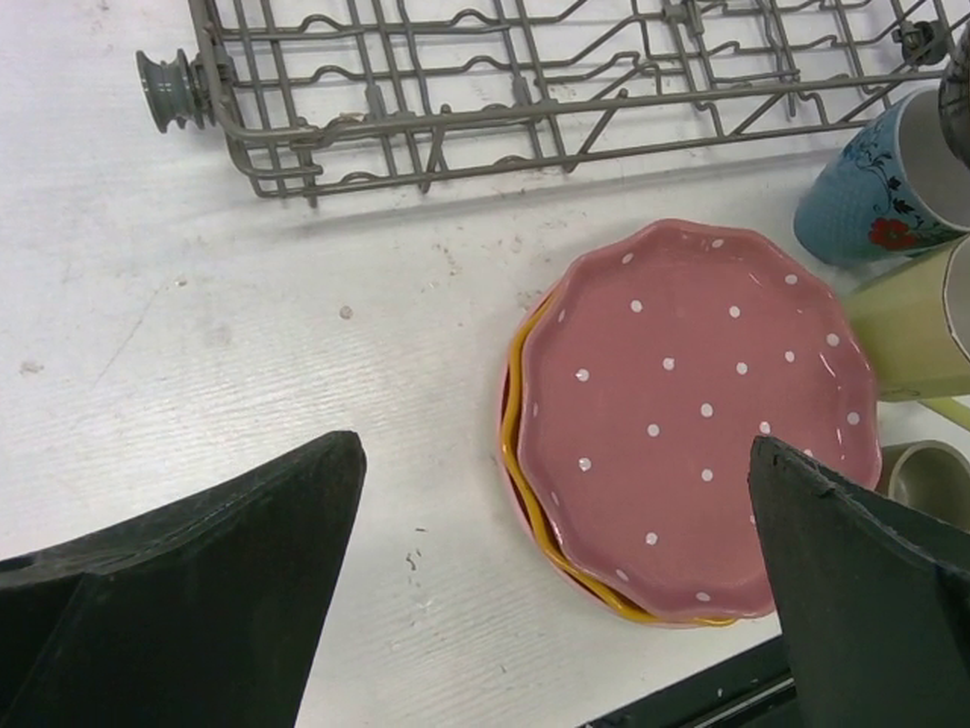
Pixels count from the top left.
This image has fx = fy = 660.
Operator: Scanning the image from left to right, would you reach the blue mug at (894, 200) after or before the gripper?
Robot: After
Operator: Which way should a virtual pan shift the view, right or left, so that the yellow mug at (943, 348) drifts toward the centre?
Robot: Right
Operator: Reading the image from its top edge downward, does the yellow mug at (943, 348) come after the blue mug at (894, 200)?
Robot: Yes
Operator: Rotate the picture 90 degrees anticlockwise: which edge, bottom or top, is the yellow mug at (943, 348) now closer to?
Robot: Top
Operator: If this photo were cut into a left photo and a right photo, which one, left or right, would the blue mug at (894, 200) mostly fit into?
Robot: Right
